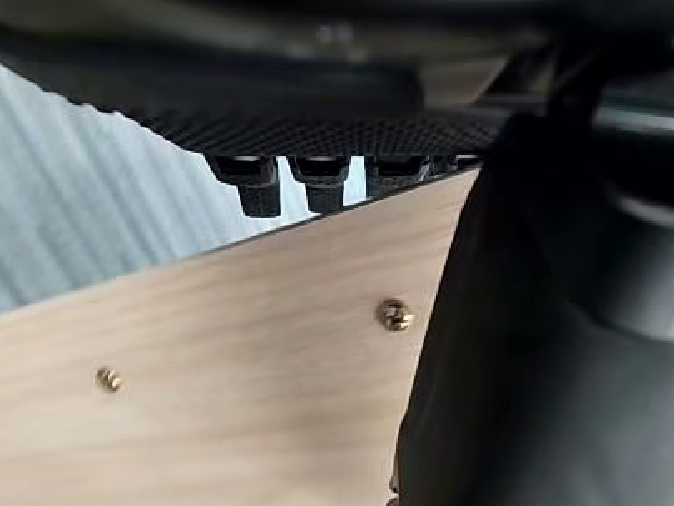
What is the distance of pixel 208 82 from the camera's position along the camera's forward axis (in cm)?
5.5

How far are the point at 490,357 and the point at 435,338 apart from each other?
0.012 meters

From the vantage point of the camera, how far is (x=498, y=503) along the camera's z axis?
0.159 ft

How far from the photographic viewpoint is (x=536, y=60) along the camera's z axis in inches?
1.92

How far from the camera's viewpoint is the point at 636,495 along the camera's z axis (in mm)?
46

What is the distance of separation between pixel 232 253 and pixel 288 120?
0.282ft

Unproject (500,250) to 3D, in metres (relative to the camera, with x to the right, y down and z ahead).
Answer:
(0.017, 0.000, 0.051)

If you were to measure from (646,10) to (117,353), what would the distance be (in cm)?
16.6

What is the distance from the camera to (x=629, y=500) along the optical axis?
0.046m

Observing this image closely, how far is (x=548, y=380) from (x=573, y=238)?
13 mm

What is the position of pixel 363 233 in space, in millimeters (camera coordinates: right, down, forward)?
(7, -5, 130)

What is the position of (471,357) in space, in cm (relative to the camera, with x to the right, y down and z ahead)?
(1.4, 1.1, 5.1)

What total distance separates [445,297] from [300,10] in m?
0.034

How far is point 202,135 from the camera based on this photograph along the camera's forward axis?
7.6 cm

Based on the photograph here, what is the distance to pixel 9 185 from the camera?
2.916ft

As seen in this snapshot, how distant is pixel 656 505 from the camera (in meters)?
0.047

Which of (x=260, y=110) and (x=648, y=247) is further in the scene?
(x=260, y=110)

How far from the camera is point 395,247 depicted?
0.126 m

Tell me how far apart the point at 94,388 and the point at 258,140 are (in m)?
0.135
